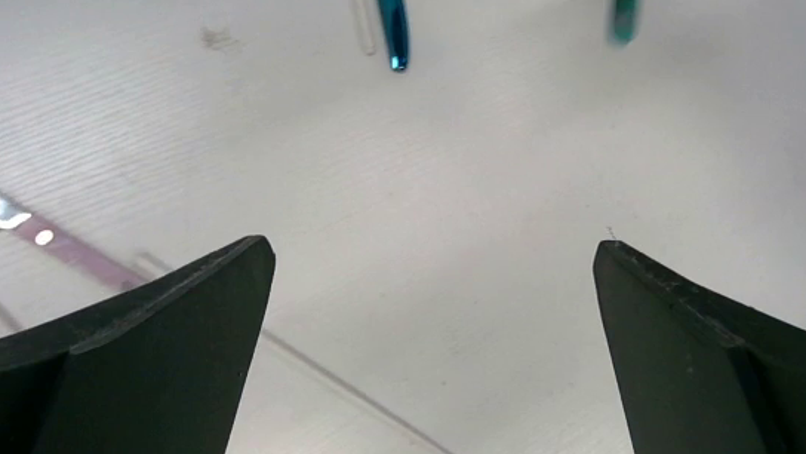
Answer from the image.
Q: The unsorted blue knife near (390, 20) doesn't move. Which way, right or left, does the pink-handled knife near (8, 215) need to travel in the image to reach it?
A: Right
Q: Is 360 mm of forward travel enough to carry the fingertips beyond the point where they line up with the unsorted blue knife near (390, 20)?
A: Yes
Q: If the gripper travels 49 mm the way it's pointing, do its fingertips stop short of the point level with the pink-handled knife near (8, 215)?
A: Yes
